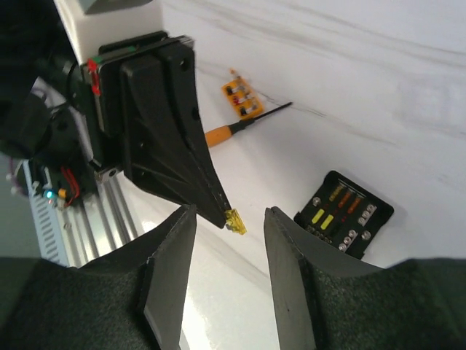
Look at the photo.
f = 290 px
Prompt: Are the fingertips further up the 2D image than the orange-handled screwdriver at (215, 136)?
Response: No

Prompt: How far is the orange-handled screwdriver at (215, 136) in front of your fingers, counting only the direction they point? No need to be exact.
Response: 24 centimeters

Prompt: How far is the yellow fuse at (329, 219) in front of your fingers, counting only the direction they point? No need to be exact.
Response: 9 centimeters

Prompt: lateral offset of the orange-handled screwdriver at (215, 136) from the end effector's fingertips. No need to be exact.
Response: 2 centimeters left

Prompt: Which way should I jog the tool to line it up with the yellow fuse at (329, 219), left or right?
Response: Right

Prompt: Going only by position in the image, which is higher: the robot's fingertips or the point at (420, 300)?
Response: The robot's fingertips

